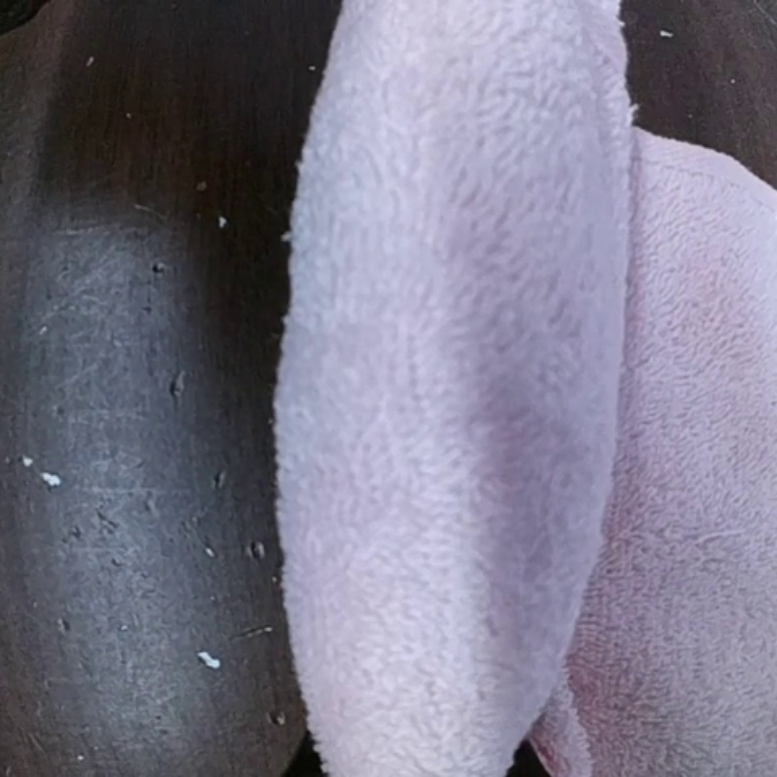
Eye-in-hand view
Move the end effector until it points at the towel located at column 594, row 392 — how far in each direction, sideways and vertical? 0.6 in right and 2.6 in up to line up with the towel located at column 594, row 392.
